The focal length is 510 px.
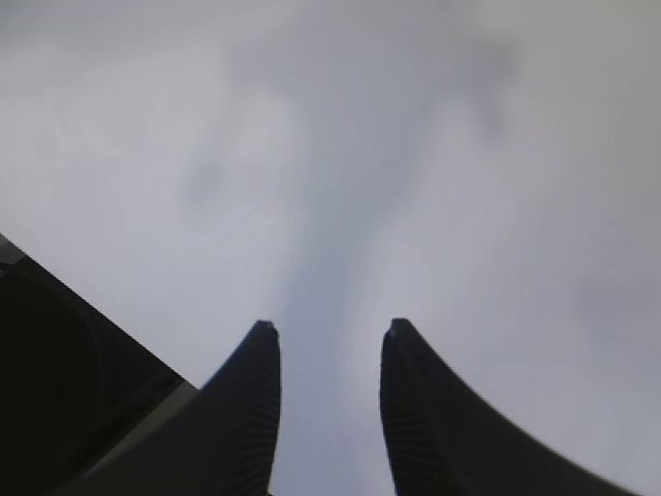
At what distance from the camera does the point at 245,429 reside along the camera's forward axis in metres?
0.077

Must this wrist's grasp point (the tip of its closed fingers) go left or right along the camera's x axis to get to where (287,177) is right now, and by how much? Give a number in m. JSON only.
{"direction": "left", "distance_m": 0.026}

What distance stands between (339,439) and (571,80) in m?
0.264

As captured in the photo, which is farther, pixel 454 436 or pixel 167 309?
pixel 167 309

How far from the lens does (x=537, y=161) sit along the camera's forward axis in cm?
30.7

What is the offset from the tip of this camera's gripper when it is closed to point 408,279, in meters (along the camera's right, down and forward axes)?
(0.049, 0.006, 0.195)

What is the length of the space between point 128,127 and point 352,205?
14.5 cm

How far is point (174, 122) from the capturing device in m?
0.311

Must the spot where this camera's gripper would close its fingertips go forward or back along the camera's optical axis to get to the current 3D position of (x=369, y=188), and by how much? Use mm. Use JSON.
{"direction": "forward", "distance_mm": 190}

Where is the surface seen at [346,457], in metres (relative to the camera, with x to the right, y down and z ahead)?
(0.009, 0.148, 0.329)

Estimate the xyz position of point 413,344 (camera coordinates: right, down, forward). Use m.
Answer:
(0.016, 0.023, 0.102)

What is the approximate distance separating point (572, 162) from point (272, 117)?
18.3 centimetres

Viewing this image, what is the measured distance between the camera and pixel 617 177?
1.006ft

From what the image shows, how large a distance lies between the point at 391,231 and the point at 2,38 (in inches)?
10.40

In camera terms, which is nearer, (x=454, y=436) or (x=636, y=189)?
(x=454, y=436)

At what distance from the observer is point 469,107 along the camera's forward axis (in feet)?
1.000

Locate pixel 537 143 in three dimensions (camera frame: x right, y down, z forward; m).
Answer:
(0.123, -0.051, 0.306)

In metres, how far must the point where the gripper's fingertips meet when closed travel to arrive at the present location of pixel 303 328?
0.204

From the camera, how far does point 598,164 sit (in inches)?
12.06

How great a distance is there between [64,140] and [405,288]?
0.229m

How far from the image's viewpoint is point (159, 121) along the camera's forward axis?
311 millimetres

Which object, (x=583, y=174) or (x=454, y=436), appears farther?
(x=583, y=174)

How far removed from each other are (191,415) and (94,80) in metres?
0.288

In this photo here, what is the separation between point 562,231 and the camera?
0.311 metres

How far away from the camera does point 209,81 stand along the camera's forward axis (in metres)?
0.308
